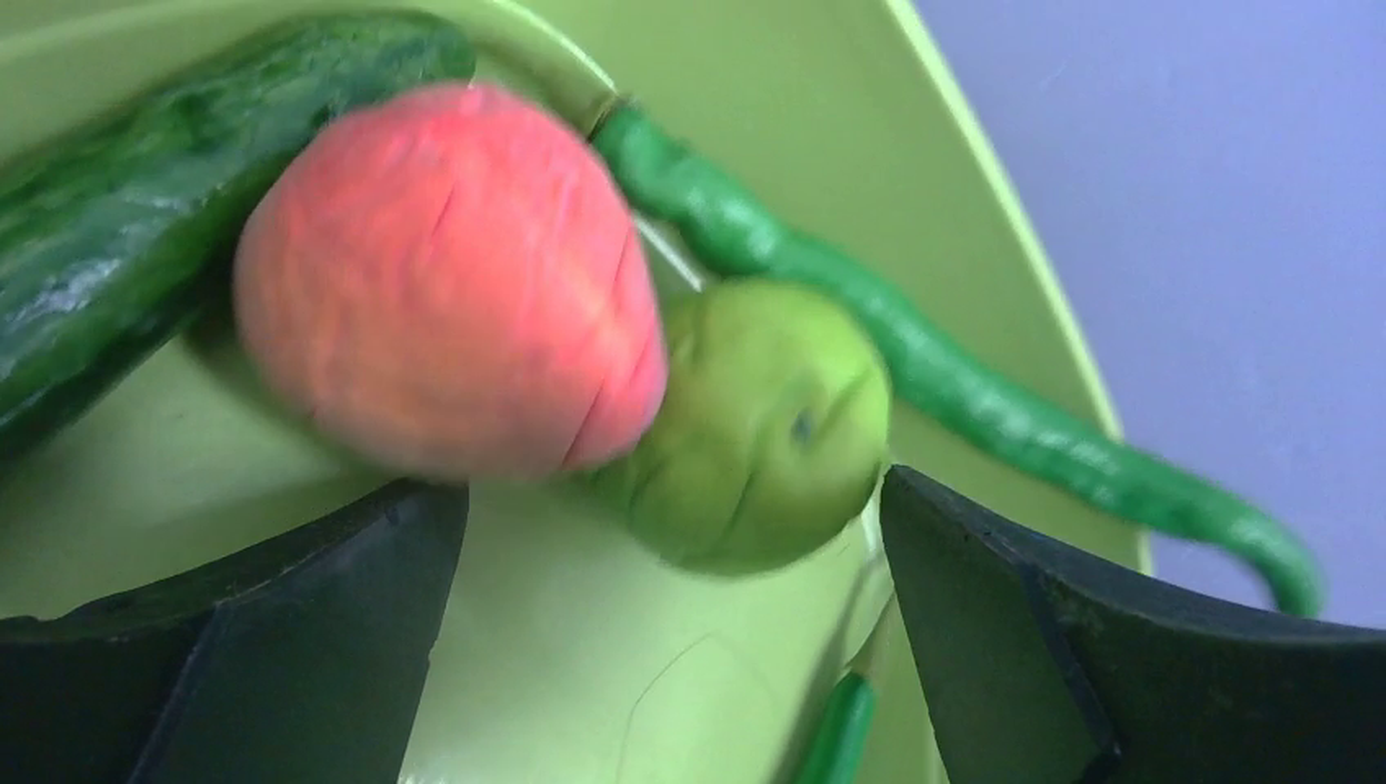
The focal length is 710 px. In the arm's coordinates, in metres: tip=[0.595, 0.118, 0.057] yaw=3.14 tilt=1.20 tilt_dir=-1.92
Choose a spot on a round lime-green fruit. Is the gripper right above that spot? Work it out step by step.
Round lime-green fruit: at (742, 482)
Spot straight below the gripper: (669, 482)
Gap right in the picture ≈ 0.000 m
Gap up in the picture ≈ -0.002 m
Picture right, in the arm's axes = (cos(yaw), sin(yaw)) = (cos(3.14), sin(3.14)) = (-1.000, 0.002)
Picture up, in the arm's axes = (-sin(yaw), cos(yaw)) = (-0.002, -1.000)
Move = gap right * picture right + gap up * picture up = 0.000 * (-1.000, 0.002) + (-0.002) * (-0.002, -1.000) = (0.000, 0.002) m
New position = tip + move = (0.595, 0.118) + (0.000, 0.002) = (0.595, 0.120) m
Length of the move = sqrt(0.000^2 + 0.002^2) = 0.002 m
Lined up (within 0.02 m)? 0.002 < 0.02, so yes
